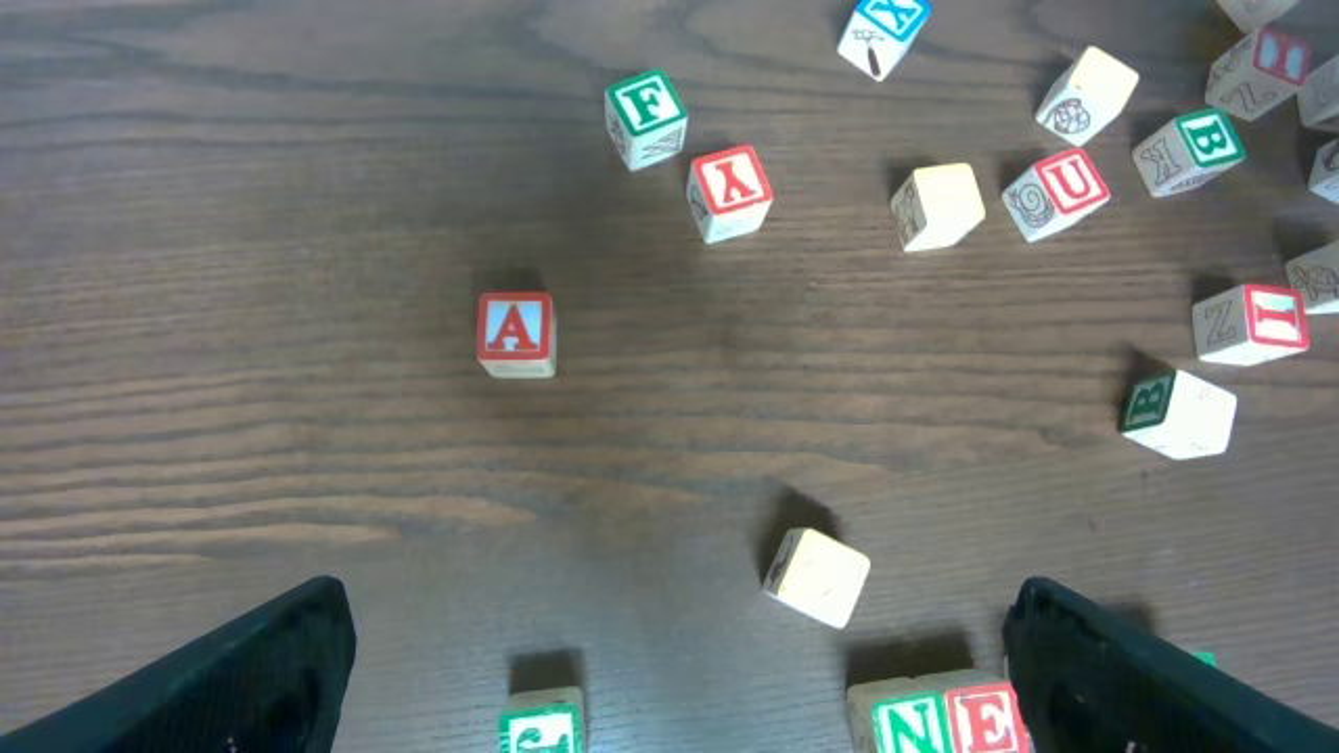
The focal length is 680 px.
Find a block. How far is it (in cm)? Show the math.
Pixel: (1084, 101)
Endpoints: (1059, 79), (1117, 117)
Apparent size = sqrt((1117 - 1059)^2 + (117 - 79)^2) = 69 px
Real size ≈ 3.5 cm
Distance from the camera = focal length * real size / apparent size = 680 * 3.5 / 69 = 34.5 cm
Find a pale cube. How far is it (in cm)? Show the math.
Pixel: (1178, 415)
Endpoints: (1163, 454), (1198, 378)
Apparent size = sqrt((1198 - 1163)^2 + (454 - 378)^2) = 84 px
Real size ≈ 3.9 cm
Distance from the camera = focal length * real size / apparent size = 680 * 3.9 / 84 = 31.6 cm
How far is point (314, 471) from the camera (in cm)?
29.3
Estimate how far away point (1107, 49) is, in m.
0.384
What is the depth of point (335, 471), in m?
0.294
